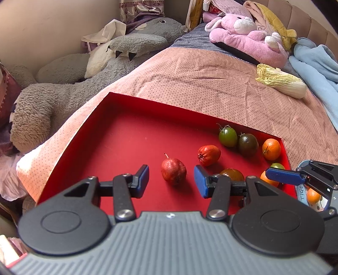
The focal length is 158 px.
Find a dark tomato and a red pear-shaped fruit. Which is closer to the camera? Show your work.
Dark tomato: pixel (248, 144), depth ≈ 22.5 cm
Red pear-shaped fruit: pixel (173, 172), depth ≈ 17.7 cm
Comparison: 17.7 < 22.5
Closer to the camera: red pear-shaped fruit
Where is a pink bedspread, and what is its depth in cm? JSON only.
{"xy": [200, 84], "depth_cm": 36.5}
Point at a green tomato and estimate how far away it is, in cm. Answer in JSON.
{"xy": [227, 136], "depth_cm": 23.7}
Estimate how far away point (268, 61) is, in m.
0.48
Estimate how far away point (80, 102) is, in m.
0.59
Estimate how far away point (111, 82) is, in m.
0.69
